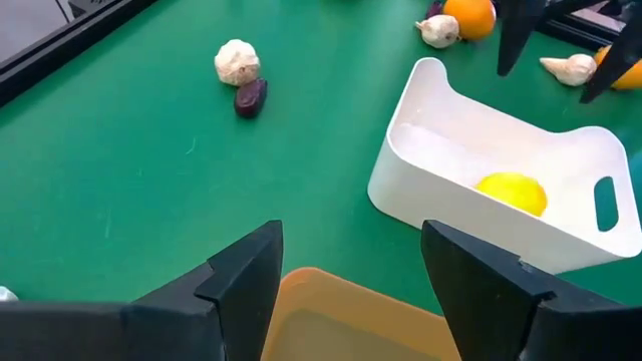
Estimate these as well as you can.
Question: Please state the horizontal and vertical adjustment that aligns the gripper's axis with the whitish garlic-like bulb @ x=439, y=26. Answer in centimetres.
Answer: Right: 14.3 centimetres, then up: 10.5 centimetres

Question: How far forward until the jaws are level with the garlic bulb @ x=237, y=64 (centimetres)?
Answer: About 24.6 centimetres

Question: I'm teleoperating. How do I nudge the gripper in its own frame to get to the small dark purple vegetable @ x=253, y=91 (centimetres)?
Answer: Left: 8.1 centimetres, then up: 3.1 centimetres, then forward: 23.7 centimetres

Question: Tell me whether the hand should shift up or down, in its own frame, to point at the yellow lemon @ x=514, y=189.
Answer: Down

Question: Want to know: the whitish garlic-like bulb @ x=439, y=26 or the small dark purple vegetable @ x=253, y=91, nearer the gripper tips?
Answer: The small dark purple vegetable

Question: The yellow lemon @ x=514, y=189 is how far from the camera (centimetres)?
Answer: About 28.0 centimetres

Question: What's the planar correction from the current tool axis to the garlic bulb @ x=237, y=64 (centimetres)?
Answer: Left: 9.7 centimetres, then up: 5.7 centimetres

